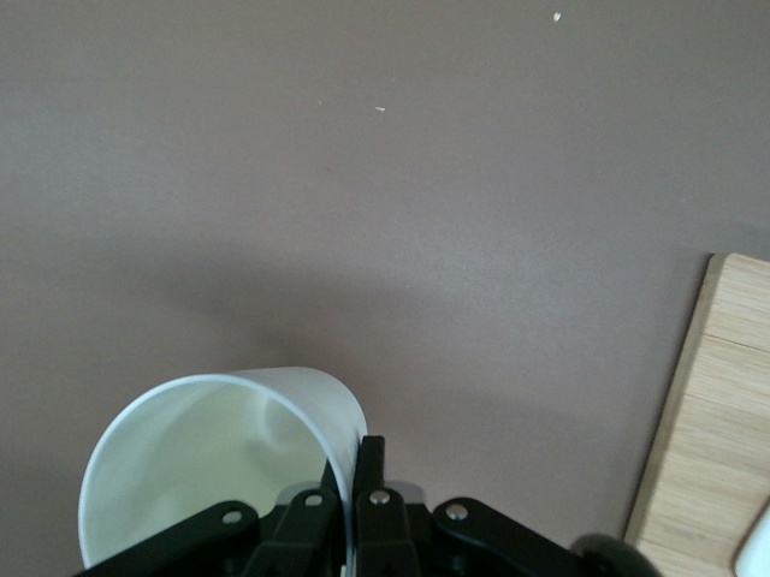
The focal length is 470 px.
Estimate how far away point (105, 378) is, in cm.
30.5
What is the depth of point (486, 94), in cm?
29.4
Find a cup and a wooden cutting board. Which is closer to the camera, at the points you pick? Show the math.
Cup: pixel (207, 439), depth: about 17.3 cm
Wooden cutting board: pixel (704, 489), depth: about 27.6 cm
Compare the depths: 17.3 < 27.6
Answer: cup
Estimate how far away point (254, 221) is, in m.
0.301
